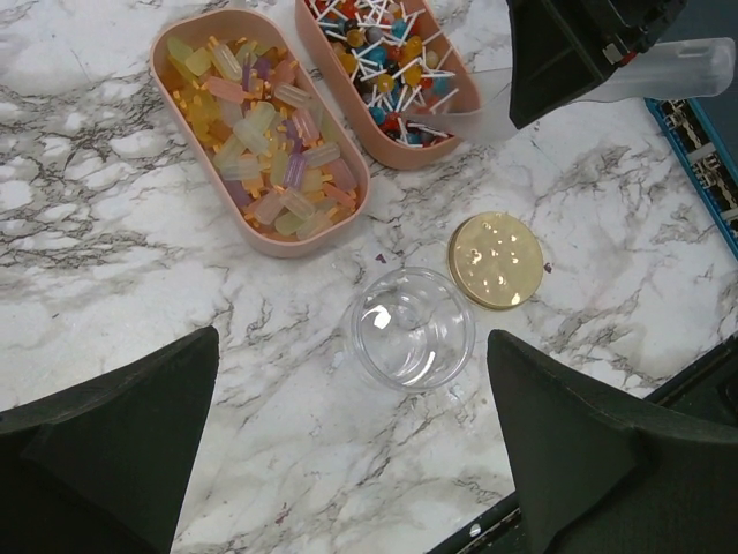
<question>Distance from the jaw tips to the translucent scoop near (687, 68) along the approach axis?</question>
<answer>Still 5.9 inches.</answer>
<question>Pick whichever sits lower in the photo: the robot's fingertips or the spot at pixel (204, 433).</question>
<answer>In the photo, the spot at pixel (204, 433) appears lower than the robot's fingertips.</answer>
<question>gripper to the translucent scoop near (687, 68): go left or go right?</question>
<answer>For the translucent scoop near (687, 68), it's right.</answer>
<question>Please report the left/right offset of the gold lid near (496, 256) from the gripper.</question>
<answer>4.4 inches right.</answer>
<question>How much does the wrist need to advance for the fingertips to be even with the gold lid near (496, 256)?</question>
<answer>About 7.0 inches.</answer>
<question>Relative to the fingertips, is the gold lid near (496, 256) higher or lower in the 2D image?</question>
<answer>The gold lid near (496, 256) is higher in the 2D image.</answer>
